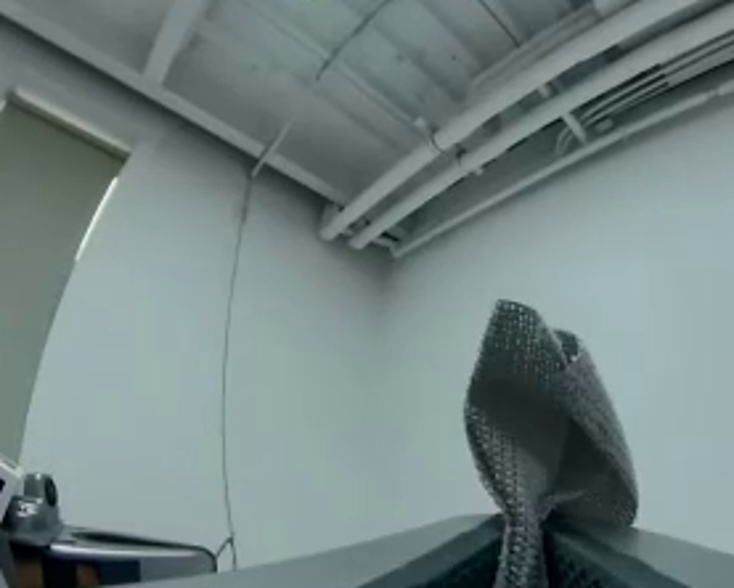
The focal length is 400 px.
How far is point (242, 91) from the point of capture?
2.054 metres

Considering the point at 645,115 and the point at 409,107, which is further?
the point at 409,107

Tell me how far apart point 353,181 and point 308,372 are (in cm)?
109.1

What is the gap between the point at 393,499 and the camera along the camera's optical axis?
192.1 cm

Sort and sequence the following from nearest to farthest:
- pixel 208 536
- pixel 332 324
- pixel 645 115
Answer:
pixel 645 115, pixel 208 536, pixel 332 324

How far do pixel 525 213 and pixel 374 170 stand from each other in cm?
93.8

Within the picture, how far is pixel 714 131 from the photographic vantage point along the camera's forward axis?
1072 mm

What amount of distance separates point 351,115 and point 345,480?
6.111 ft

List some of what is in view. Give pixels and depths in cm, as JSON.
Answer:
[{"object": "cloth", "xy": [523, 401], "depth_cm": 9.1}]

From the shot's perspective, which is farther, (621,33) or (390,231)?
(390,231)

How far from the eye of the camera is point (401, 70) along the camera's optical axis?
178.0cm

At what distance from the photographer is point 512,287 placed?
67.54 inches

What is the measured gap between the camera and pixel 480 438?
0.097m

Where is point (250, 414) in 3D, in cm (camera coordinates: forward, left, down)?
(192.6, 56.0, 54.7)

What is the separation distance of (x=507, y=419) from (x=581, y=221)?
1.677 meters

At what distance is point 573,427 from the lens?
8.5cm

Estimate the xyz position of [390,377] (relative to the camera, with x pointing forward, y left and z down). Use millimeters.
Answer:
(2266, -121, 465)

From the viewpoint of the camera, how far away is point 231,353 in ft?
6.490
